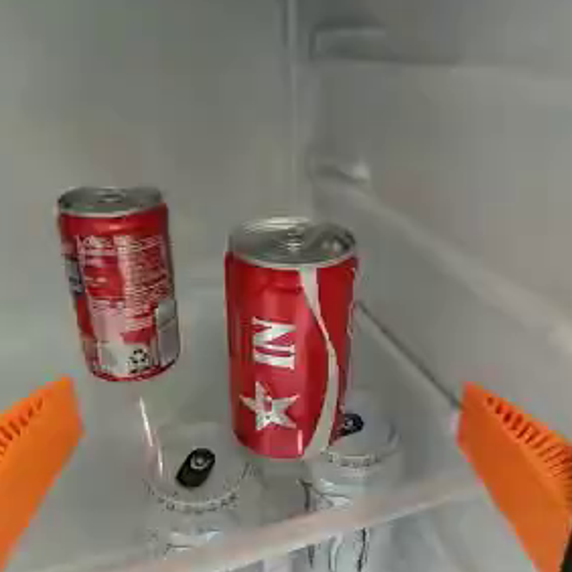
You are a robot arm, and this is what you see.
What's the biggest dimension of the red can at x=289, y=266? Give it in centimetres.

11.0 cm.

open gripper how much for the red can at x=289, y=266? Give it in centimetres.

Close to 5.1 cm.

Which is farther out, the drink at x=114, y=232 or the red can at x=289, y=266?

the drink

